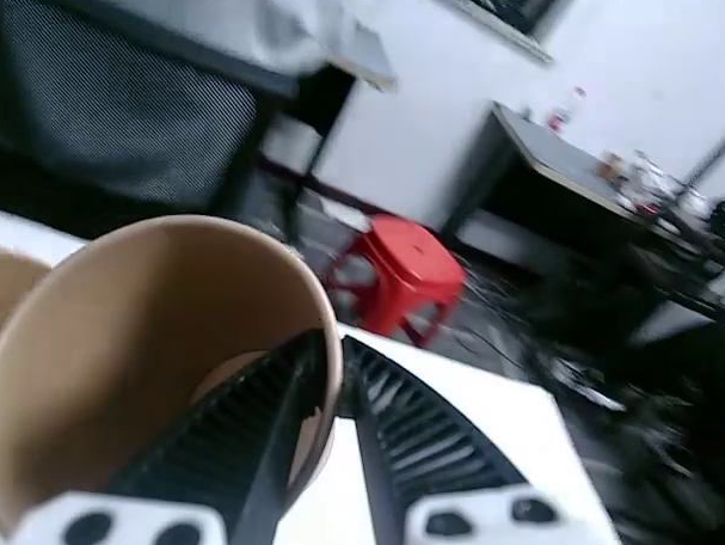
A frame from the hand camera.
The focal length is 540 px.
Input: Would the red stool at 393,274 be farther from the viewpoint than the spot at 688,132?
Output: no
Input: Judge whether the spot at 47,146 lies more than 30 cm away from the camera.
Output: yes
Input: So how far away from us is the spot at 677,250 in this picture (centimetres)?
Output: The spot at 677,250 sits about 185.2 cm away.
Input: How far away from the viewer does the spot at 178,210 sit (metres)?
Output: 0.734 m.
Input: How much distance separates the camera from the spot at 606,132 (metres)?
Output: I'd say 2.184 m.
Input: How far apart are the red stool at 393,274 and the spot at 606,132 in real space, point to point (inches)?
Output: Around 52.1 in.
